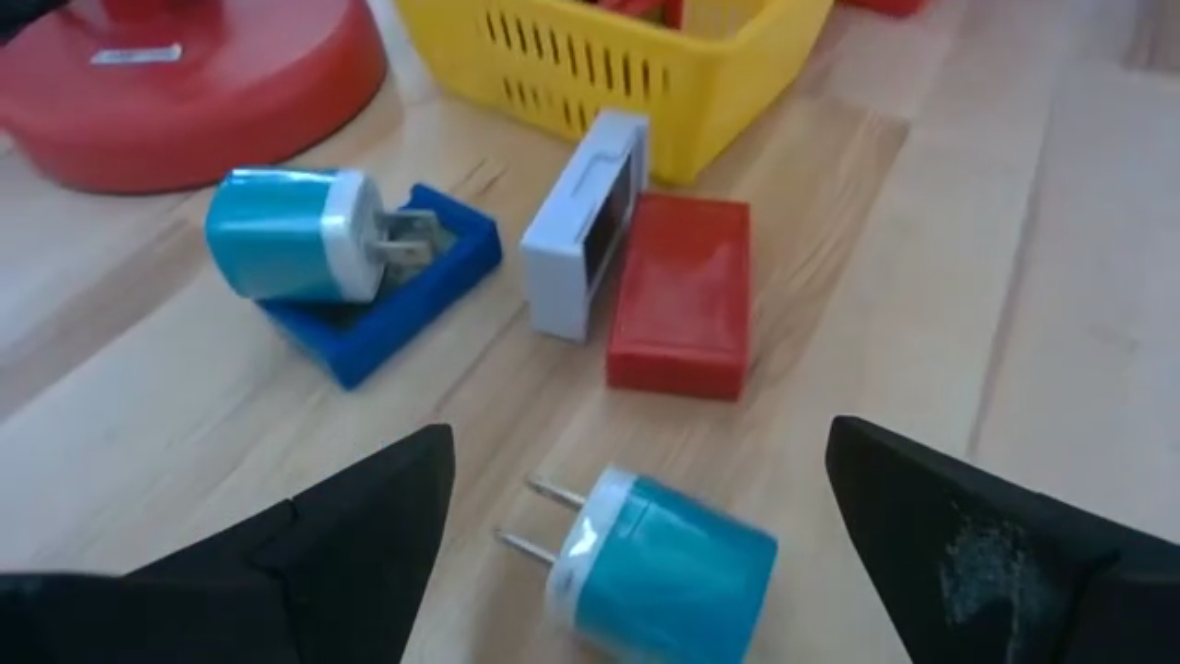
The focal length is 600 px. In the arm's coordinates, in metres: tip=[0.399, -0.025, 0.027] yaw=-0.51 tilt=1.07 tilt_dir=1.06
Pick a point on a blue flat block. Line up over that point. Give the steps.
Blue flat block: pixel (399, 294)
Where the gripper would land: (647, 460)
Error right in the image ≈ -0.063 m
Error up in the image ≈ 0.058 m
Image right, in the arm's axes = (cos(yaw), sin(yaw)) = (cos(-0.51), sin(-0.51)) = (0.873, -0.488)
Image up, in the arm's axes = (-sin(yaw), cos(yaw)) = (0.488, 0.873)
Move = error right × image right + error up × image up = -0.063 × (0.873, -0.488) + 0.058 × (0.488, 0.873) = (-0.027, 0.081) m
Goal = tip + move = (0.399, -0.025) + (-0.027, 0.081) = (0.372, 0.056) m
Distance to move = √((-0.027)² + 0.081²) = 0.085 m
Already lined up (within 0.02 m)? 0.085 ≥ 0.02, so no
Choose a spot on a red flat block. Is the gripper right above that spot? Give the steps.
Red flat block: pixel (683, 294)
Where the gripper would land: (647, 460)
Error right in the image ≈ 0.013 m
Error up in the image ≈ 0.053 m
Image right, in the arm's axes = (cos(yaw), sin(yaw)) = (cos(-0.51), sin(-0.51)) = (0.873, -0.488)
Image up, in the arm's axes = (-sin(yaw), cos(yaw)) = (0.488, 0.873)
Move = error right × image right + error up × image up = 0.013 × (0.873, -0.488) + 0.053 × (0.488, 0.873) = (0.037, 0.040) m
Goal = tip + move = (0.399, -0.025) + (0.037, 0.040) = (0.436, 0.015) m
Distance to move = √(0.037² + 0.040²) = 0.054 m
Lined up (within 0.02 m)? 0.054 ≥ 0.02, so no
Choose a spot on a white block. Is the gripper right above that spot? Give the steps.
White block: pixel (589, 225)
Where the gripper would land: (647, 460)
Error right in the image ≈ -0.011 m
Error up in the image ≈ 0.063 m
Image right, in the arm's axes = (cos(yaw), sin(yaw)) = (cos(-0.51), sin(-0.51)) = (0.873, -0.488)
Image up, in the arm's axes = (-sin(yaw), cos(yaw)) = (0.488, 0.873)
Move = error right × image right + error up × image up = -0.011 × (0.873, -0.488) + 0.063 × (0.488, 0.873) = (0.021, 0.060) m
Goal = tip + move = (0.399, -0.025) + (0.021, 0.060) = (0.420, 0.035) m
Distance to move = √(0.021² + 0.060²) = 0.064 m
Lined up (within 0.02 m)? 0.064 ≥ 0.02, so no
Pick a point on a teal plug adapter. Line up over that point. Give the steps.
Teal plug adapter: pixel (666, 550)
Where the gripper would land: (647, 460)
Error right in the image ≈ 0.002 m
Error up in the image ≈ -0.018 m
Image right, in the arm's axes = (cos(yaw), sin(yaw)) = (cos(-0.51), sin(-0.51)) = (0.873, -0.488)
Image up, in the arm's axes = (-sin(yaw), cos(yaw)) = (0.488, 0.873)
Move = error right × image right + error up × image up = 0.002 × (0.873, -0.488) + (-0.018) × (0.488, 0.873) = (-0.007, -0.017) m
Goal = tip + move = (0.399, -0.025) + (-0.007, -0.017) = (0.392, -0.042) m
Distance to move = √((-0.007)² + (-0.017)²) = 0.018 m
Already lined up (within 0.02 m)? 0.018 < 0.02, so yes
